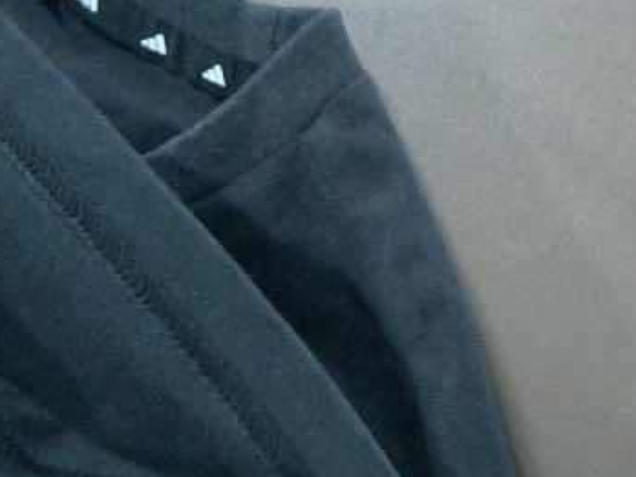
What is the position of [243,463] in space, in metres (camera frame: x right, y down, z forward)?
(-0.015, 0.046, 0.175)

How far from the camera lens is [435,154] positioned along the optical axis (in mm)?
193

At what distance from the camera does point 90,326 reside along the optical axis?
0.626ft

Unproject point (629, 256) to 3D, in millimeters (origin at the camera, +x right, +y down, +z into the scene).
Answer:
(68, 4, 180)

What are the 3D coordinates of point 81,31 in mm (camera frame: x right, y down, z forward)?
(-58, -51, 216)

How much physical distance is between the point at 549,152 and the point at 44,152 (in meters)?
0.114

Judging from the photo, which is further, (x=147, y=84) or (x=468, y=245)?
(x=147, y=84)

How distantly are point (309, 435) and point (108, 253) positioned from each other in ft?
0.197

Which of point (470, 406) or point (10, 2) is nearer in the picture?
point (470, 406)

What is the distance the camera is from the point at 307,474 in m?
0.171

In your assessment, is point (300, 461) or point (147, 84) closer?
point (300, 461)

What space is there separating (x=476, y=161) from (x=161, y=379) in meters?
0.084

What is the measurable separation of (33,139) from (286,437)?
90 mm

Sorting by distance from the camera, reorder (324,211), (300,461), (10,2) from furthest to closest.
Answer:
(10,2) > (324,211) > (300,461)

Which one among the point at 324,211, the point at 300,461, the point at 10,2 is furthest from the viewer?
the point at 10,2

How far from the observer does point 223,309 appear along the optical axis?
180 mm

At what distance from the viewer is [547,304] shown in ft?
0.600

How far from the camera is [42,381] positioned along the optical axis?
195mm

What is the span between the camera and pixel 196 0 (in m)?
0.208

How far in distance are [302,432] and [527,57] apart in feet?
0.320

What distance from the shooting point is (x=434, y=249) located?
0.616ft

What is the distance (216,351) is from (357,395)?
3.2cm

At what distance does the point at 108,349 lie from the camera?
18.9cm
